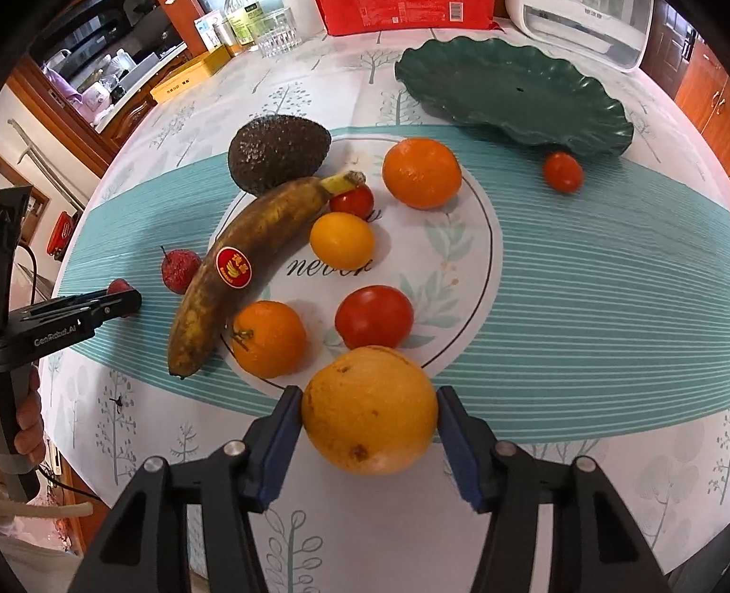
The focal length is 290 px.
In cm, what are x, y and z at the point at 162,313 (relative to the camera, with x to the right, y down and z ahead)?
(-16.0, 1.0, 18.7)

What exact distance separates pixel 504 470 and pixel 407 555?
0.10 meters

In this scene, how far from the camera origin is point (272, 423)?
0.08 metres

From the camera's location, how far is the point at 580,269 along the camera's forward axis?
140mm

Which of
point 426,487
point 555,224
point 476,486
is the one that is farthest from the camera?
point 555,224

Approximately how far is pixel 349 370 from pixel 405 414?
0.99 inches

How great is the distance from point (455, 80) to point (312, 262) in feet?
0.77

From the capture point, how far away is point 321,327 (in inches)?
6.21

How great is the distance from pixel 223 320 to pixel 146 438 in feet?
0.41

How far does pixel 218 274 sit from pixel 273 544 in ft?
0.53

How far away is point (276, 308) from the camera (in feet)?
0.45

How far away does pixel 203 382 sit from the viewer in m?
0.16

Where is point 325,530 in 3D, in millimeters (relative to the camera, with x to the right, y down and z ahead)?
(-22, 124, 115)

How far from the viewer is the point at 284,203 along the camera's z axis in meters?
0.15

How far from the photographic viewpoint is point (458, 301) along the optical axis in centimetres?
14.9

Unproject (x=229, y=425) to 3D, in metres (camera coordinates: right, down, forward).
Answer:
(-0.081, 0.076, 0.146)

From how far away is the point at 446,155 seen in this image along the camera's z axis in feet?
0.48

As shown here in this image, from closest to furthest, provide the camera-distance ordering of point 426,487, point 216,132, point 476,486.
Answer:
point 476,486
point 426,487
point 216,132

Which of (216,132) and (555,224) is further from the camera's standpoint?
(216,132)

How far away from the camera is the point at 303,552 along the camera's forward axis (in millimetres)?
111

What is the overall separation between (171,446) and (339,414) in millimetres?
152

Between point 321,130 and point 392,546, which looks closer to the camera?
point 392,546

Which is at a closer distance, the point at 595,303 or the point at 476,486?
the point at 476,486
